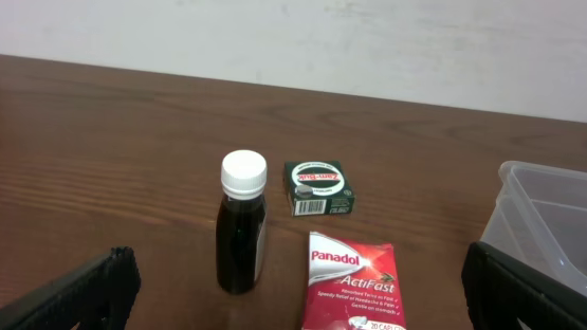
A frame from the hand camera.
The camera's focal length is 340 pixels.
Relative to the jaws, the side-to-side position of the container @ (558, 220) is twenty-five centimetres to the right.
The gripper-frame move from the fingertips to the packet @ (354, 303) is four centimetres to the right, thirteen centimetres down and nine centimetres forward.
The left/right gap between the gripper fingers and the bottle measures three centimetres to the left.
